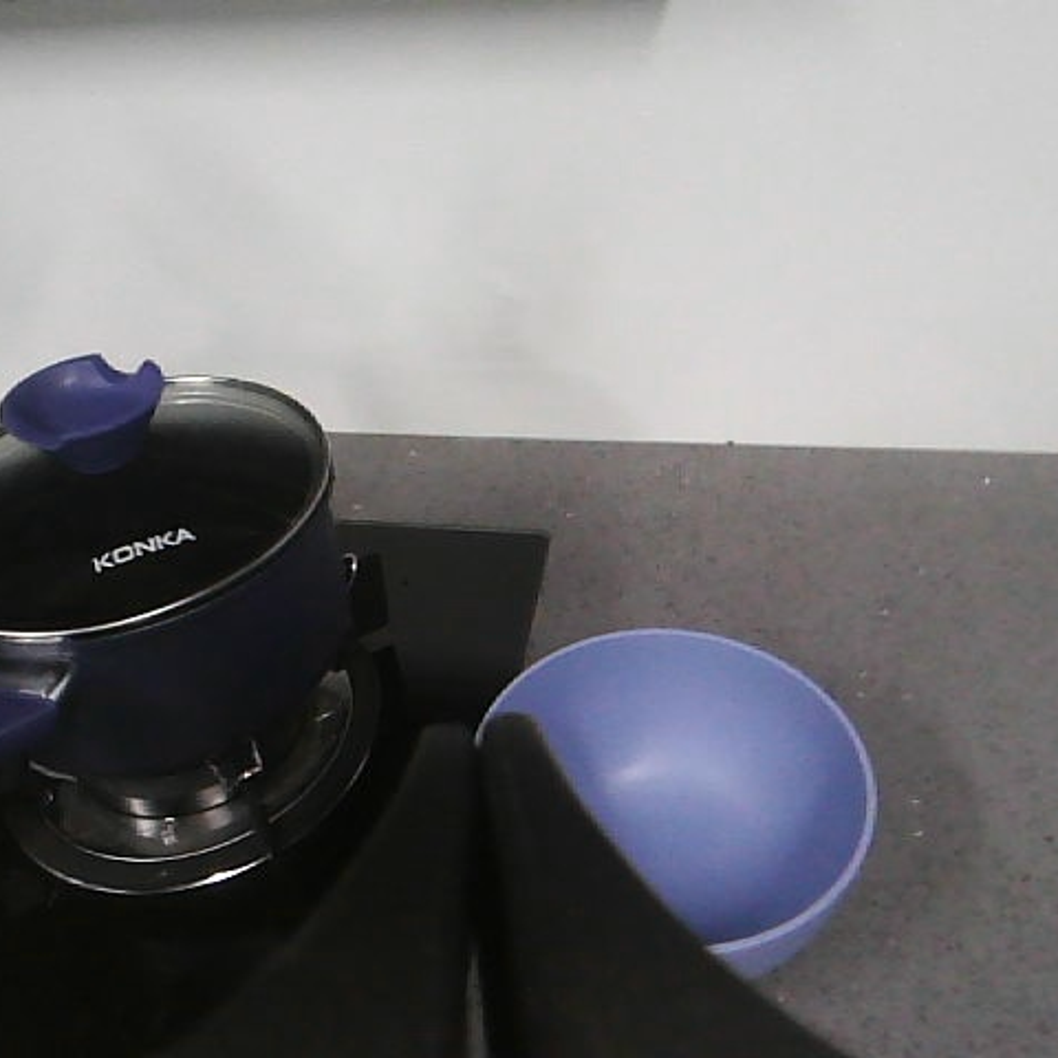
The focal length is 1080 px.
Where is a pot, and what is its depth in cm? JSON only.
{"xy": [195, 640], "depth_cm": 39.2}
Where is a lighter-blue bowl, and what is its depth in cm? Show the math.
Pixel: (688, 781)
Edges: (572, 644), (845, 891)
Span in the image = √((845 - 572)² + (891 - 644)²) = 368 px
True span ≈ 14.7 cm
Distance = focal length × true span / span in the image = 1080 × 14.7 / 368 = 43.1 cm
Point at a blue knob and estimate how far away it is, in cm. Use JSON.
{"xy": [84, 411], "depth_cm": 40.7}
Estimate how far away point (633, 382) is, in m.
0.675
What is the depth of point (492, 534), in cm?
62.8
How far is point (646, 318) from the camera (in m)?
0.648
